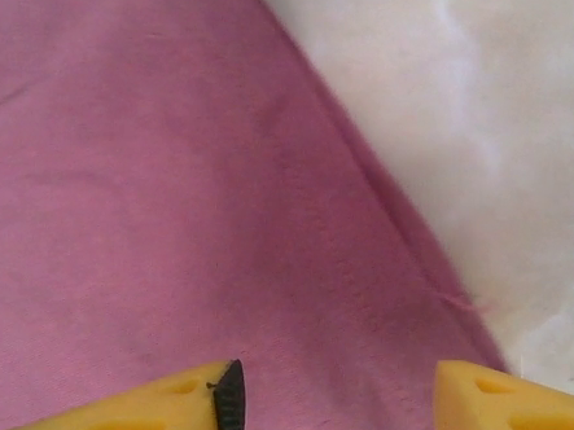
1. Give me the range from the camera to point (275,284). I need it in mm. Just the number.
123
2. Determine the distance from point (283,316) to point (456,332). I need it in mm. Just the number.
41
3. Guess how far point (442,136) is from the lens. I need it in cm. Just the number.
11.2
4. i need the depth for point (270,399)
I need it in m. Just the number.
0.126
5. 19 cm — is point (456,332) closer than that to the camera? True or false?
True
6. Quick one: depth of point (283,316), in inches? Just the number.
4.9
